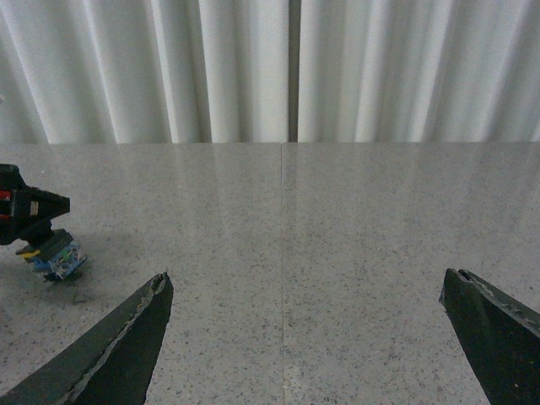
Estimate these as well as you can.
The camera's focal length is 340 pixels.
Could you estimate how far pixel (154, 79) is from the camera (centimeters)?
I'd estimate 69.0 cm.
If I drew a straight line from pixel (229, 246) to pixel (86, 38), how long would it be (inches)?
Straight line: 21.1 in.
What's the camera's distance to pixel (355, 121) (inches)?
27.4 in, roughly.
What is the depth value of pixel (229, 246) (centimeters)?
Somewhere near 38.9 cm.
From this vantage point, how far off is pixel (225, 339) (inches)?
Pixel (225, 339) sits about 11.0 in away.
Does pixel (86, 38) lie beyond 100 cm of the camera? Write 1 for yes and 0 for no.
0
